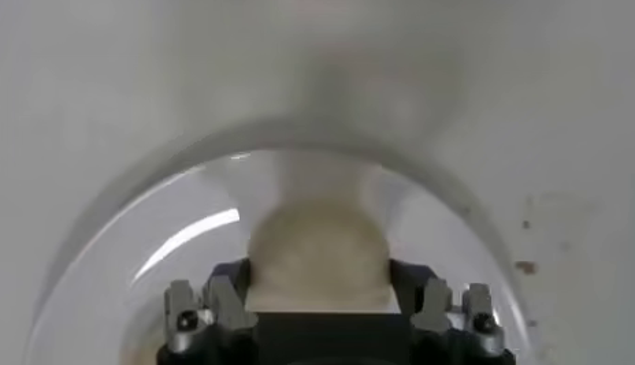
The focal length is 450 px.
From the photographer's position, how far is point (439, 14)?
338 millimetres

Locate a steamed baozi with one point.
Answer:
(318,253)

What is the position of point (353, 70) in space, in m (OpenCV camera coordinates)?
(0.026, -0.083, 0.329)

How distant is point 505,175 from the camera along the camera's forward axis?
34.5cm

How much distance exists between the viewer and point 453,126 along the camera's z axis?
1.114 ft

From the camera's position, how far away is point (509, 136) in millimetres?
345

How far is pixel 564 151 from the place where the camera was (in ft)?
1.151

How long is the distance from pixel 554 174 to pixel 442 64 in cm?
12.1

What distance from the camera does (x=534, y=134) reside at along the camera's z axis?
0.348m

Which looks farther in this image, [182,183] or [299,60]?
[299,60]

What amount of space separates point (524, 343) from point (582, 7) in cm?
26.4

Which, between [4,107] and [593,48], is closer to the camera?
[4,107]

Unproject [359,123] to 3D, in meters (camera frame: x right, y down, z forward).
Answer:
(0.030, -0.043, 0.330)

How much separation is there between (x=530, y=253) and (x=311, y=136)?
0.618 feet

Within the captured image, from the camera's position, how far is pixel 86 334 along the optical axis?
0.949ft

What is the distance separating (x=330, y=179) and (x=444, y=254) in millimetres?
98

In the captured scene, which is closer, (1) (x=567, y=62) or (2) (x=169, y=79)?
(2) (x=169, y=79)

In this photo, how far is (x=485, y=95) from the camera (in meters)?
0.343
